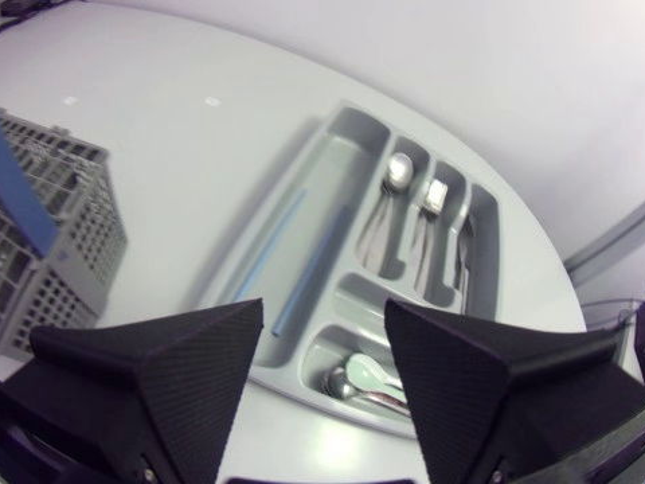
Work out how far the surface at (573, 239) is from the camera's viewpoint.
Roughly 71 cm from the viewpoint.
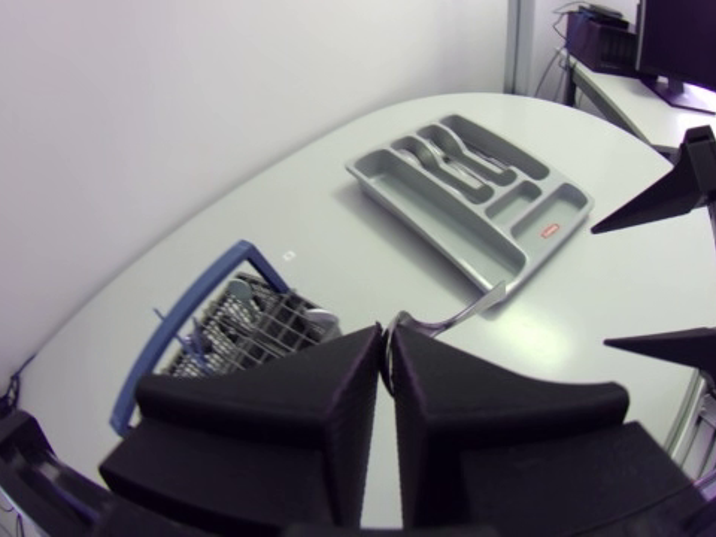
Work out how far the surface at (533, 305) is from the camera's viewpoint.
Roughly 42 cm from the viewpoint.
